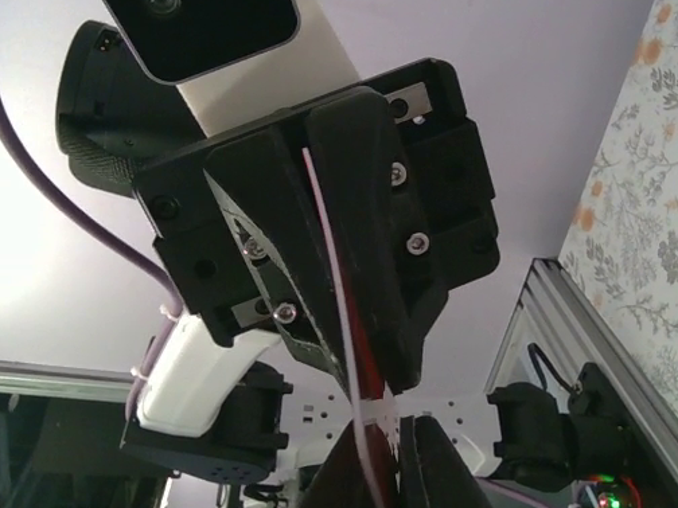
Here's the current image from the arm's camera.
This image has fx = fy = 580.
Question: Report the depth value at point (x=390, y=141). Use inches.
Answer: That's 5.4 in.

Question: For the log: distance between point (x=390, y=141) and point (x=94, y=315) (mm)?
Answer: They're about 768 mm apart.

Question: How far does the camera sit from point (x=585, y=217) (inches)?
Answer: It's roughly 27.1 in from the lens.

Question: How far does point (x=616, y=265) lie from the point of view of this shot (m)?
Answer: That's 0.612 m.

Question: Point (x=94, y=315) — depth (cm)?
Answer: Somewhere near 81.6 cm.

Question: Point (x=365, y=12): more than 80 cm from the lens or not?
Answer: No

